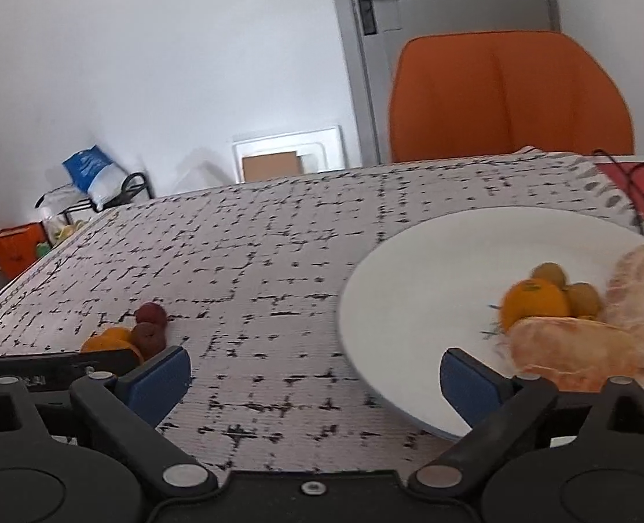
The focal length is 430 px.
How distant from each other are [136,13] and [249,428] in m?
1.942

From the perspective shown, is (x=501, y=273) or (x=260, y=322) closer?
(x=501, y=273)

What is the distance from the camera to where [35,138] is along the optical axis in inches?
75.00

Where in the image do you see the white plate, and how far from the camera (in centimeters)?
(417, 283), 27.0 centimeters

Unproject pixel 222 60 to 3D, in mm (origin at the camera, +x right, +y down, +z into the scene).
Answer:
(-417, -839, 1640)

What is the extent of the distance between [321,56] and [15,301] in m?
1.509

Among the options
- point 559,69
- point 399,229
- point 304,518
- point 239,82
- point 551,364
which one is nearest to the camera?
point 304,518

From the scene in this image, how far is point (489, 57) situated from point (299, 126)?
3.695 feet

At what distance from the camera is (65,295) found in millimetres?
376

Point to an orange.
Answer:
(108, 338)

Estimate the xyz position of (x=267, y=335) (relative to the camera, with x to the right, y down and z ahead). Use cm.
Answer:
(-3.6, 4.9, 28.1)

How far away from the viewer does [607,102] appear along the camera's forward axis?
63.0 cm

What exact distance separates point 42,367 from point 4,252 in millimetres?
2707

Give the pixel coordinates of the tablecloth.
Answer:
[273,260]

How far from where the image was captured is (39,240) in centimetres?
203.9

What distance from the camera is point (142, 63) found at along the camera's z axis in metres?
1.674

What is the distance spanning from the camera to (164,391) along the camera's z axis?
4.38 inches

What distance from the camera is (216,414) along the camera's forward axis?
225mm

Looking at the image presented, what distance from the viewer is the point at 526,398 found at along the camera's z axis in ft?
0.259

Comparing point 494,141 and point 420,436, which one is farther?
point 494,141
